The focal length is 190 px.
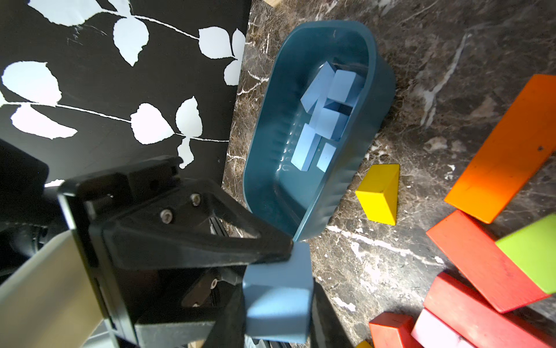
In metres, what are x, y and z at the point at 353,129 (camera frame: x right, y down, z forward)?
(0.068, -0.040, 0.170)

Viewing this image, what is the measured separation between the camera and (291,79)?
0.29 m

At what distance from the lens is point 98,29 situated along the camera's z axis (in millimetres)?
416

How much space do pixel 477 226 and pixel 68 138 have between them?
70.8 centimetres

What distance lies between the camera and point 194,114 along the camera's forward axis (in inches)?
22.23

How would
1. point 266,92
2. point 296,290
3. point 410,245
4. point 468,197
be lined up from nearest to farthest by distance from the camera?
1. point 296,290
2. point 468,197
3. point 410,245
4. point 266,92

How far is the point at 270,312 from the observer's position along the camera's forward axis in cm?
8.3

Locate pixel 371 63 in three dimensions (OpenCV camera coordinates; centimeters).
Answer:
(7.7, -8.5, 15.5)

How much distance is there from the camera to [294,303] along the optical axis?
0.266 feet

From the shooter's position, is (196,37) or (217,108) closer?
(196,37)

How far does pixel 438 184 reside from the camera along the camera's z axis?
6.68 inches

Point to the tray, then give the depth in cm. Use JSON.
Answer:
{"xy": [339, 187], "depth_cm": 21.8}

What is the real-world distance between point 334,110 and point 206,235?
0.712 feet

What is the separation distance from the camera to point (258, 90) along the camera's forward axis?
446 millimetres

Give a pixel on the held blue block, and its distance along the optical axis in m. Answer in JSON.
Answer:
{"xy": [277, 294], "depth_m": 0.081}

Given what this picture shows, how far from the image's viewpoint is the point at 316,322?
0.07 meters

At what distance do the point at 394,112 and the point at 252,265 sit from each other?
20.3cm

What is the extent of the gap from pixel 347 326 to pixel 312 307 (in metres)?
0.21

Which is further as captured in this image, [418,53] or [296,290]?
[418,53]
